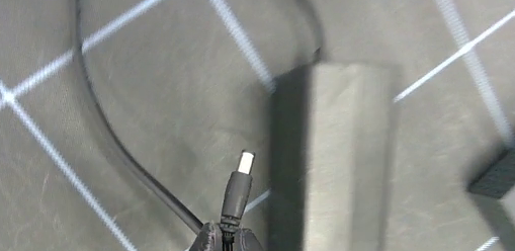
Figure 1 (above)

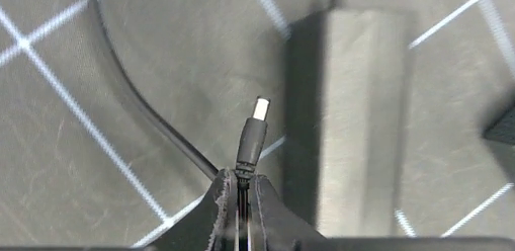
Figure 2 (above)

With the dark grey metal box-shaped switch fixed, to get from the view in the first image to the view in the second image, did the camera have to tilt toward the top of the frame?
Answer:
no
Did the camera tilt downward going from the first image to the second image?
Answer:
yes
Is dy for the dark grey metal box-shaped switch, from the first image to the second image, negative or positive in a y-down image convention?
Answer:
negative
